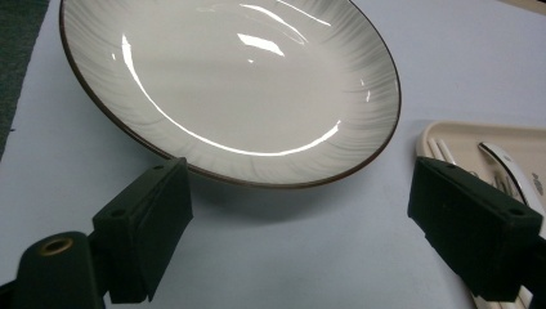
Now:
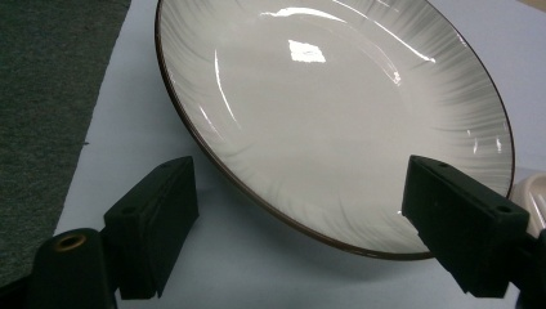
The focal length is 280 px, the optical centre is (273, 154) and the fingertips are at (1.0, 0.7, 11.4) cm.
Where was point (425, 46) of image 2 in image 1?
[333, 22]
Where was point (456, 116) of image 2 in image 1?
[360, 79]
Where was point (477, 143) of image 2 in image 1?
[375, 99]
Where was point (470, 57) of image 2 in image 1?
[368, 27]
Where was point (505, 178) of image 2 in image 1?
[392, 121]
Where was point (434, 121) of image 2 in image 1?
[344, 86]
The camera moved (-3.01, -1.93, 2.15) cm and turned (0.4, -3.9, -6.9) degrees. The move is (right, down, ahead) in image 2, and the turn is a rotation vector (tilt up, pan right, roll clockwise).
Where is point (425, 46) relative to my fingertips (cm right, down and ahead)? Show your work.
In image 1: (333, 22)
Lens distortion: small
Corrected for the turn = (333, 22) rotated by (-0.4, 3.9, 6.9) degrees = (369, 31)
Shift in x = 369 − 425 = -56 px
Pixels from centre = 369 − 273 = 96 px
Depth = (focal length × move right − pixels from centre × move ahead) ÷ shift = (280 × (-3.01) − 96 × 2.15) ÷ (-56) = (-842.8 − 206.4) ÷ (-56) = -1049.2 ÷ (-56) = 18.7 cm
Right of the camera = (x − centre x) × depth ÷ focal length = (425 − 273) × 18.7 ÷ 280 = 10.2 cm
Down from the camera = (y − centre y) × depth ÷ focal length = (46 − 154) × 18.7 ÷ 280 = -7.2 cm
From the fingertips = (right, down, depth) − fingertips = (10.2, -7.2, 18.7) − (1.0, 0.7, 11.4) = (9.2, -7.9, 7.3) cm
Between the fingers? no
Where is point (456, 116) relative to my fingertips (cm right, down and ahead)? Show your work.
In image 1: (360, 79)
Lens distortion: small
Corrected for the turn = (360, 79) rotated by (-0.4, 3.9, 6.9) degrees = (390, 92)
Shift in x = 390 − 456 = -66 px
Pixels from centre = 390 − 273 = 117 px
Depth = (focal length × move right − pixels from centre × move ahead) ÷ shift = (280 × (-3.01) − 117 × 2.15) ÷ (-66) = (-842.8 − 251.55) ÷ (-66) = -1094.35 ÷ (-66) = 16.6 cm
Right of the camera = (x − centre x) × depth ÷ focal length = (456 − 273) × 16.6 ÷ 280 = 10.8 cm
Down from the camera = (y − centre y) × depth ÷ focal length = (116 − 154) × 16.6 ÷ 280 = -2.3 cm
From the fingertips = (right, down, depth) − fingertips = (10.8, -2.3, 16.6) − (1.0, 0.7, 11.4) = (9.8, -3.0, 5.2) cm
Between the fingers? no
